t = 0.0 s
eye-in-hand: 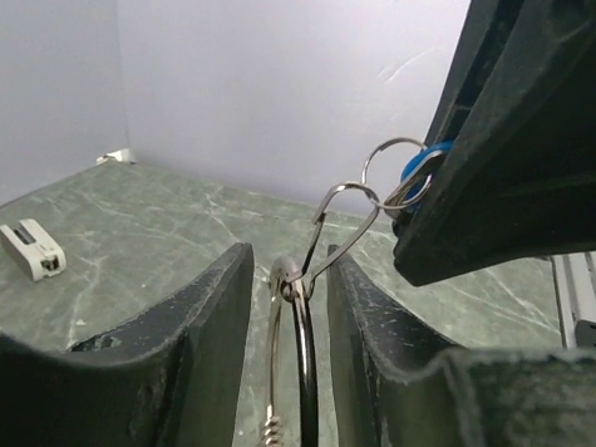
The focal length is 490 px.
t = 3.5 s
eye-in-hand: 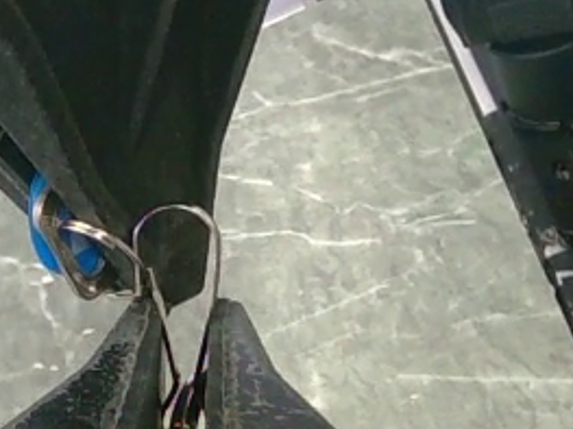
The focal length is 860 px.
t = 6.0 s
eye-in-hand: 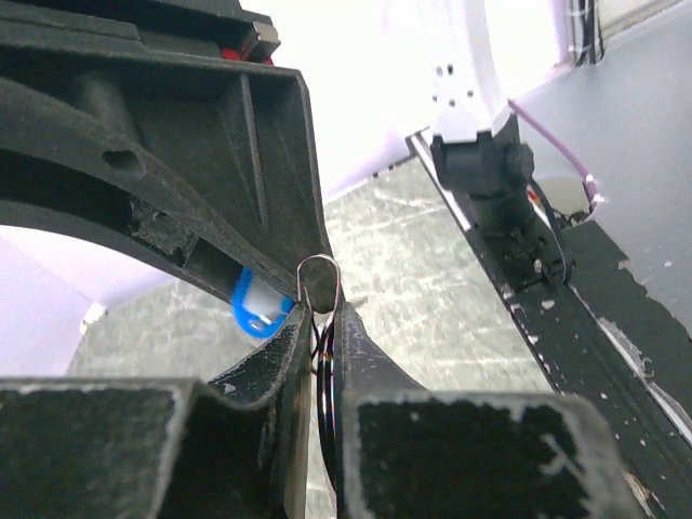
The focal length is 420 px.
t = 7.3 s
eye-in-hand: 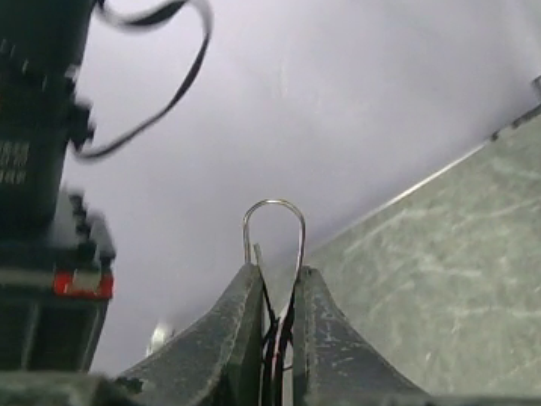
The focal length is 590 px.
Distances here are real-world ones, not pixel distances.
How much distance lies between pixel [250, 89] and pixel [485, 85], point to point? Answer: 29.6 centimeters
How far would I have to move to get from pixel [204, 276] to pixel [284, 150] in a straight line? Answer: 27.8 centimeters
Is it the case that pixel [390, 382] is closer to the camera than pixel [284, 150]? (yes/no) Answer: yes
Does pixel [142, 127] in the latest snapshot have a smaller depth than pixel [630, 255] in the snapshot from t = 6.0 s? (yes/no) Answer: no
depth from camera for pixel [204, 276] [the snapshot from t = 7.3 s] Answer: 96.4 centimeters
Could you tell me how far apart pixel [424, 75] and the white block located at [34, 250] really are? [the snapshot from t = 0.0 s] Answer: 52.1 centimeters
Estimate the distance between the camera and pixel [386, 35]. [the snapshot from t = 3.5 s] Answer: 63.1 centimeters
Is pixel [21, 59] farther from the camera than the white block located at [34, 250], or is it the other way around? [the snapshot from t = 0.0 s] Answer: pixel [21, 59]
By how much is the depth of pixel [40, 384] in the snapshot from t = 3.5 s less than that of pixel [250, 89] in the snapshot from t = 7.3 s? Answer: 21.7 centimeters
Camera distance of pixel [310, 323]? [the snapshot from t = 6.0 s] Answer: 12.5 centimeters
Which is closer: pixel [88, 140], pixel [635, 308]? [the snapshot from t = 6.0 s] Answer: pixel [88, 140]
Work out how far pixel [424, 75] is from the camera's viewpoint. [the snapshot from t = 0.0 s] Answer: 64.5 centimeters
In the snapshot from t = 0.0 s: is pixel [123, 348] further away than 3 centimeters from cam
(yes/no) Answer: yes
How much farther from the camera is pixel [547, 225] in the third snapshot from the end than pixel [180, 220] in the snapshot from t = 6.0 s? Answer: 34.2 centimeters
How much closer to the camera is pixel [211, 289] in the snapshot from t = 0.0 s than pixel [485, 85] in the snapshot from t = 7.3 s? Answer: 61.4 centimeters
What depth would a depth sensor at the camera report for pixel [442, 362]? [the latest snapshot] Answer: 54.3 centimeters
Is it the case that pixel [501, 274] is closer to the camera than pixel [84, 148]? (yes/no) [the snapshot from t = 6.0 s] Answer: no
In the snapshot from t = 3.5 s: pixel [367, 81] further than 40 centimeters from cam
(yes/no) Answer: yes
